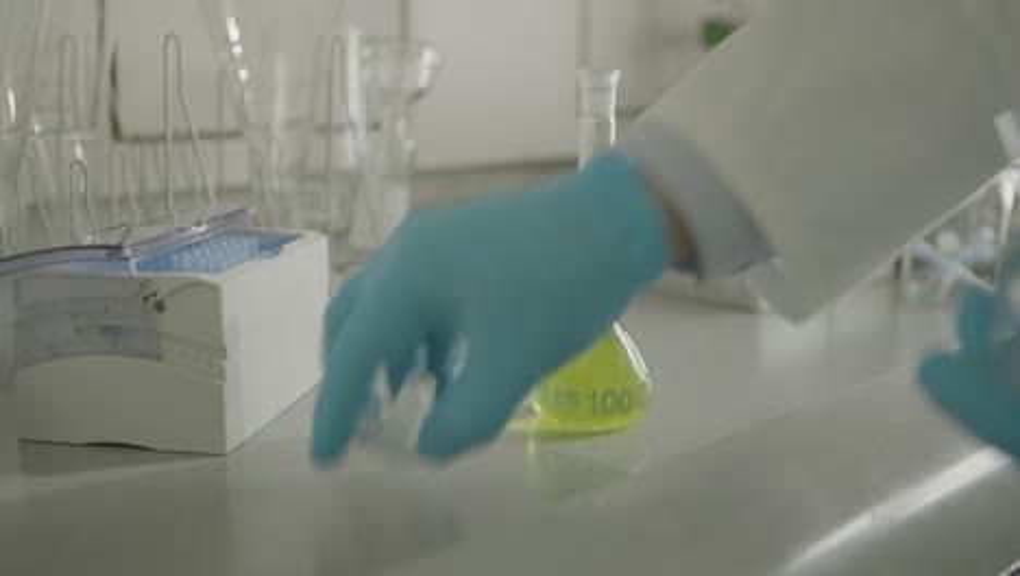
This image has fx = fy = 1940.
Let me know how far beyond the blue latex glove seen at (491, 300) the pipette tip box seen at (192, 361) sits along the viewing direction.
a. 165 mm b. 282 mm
a.
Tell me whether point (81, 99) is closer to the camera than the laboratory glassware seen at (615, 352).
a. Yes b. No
b.
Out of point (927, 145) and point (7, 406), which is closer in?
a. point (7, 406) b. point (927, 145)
b.
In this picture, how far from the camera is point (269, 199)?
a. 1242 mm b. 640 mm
a.
